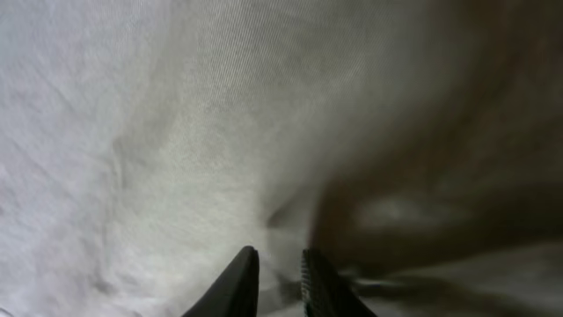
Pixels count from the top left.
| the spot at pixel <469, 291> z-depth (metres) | 0.102 |
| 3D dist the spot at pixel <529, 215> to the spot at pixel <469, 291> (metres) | 0.038 |
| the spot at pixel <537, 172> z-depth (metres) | 0.076 |
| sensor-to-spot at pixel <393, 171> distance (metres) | 0.091 |
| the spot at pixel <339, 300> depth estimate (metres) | 0.059 |
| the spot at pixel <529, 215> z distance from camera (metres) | 0.082 |
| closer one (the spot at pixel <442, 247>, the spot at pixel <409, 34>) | spot at pixel <409, 34> |
